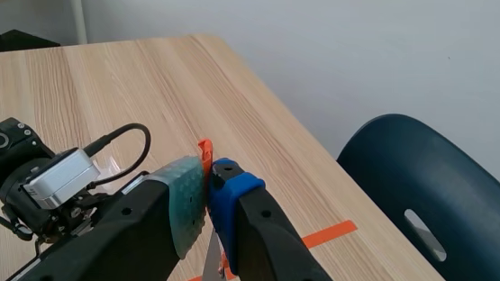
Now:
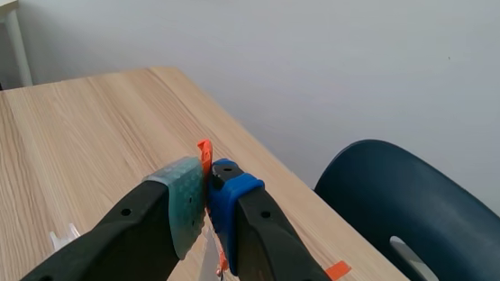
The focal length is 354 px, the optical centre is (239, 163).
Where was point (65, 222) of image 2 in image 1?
[106, 157]
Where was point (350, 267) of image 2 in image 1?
[356, 227]
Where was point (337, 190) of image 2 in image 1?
[358, 161]
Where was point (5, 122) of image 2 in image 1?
[63, 72]
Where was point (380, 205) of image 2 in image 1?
[397, 178]
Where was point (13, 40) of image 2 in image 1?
[73, 3]
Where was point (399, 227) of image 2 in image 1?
[414, 201]
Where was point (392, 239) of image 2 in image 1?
[406, 211]
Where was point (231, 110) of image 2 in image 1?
[268, 84]
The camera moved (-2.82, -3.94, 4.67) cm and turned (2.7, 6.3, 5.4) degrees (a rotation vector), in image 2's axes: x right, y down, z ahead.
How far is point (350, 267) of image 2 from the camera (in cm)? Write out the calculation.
In image 1: (356, 227)
Lens distortion: small
Corrected for the turn = (356, 227) rotated by (-2.7, -6.3, -5.4) degrees = (321, 233)
Shift in y = 233 − 267 = -34 px
Pixels from centre = 233 − 163 = 70 px
Depth = (focal length × move down − pixels from centre × move ahead) / shift = (354 × (-3.94) − 70 × 4.67) / (-34) = (-1394.76 − 326.9) / (-34) = -1721.66 / (-34) = 50.6 cm
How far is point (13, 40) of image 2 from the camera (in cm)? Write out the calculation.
In image 1: (73, 3)
Lens distortion: too large to triangulate
Estimated depth ≈ 113.8 cm
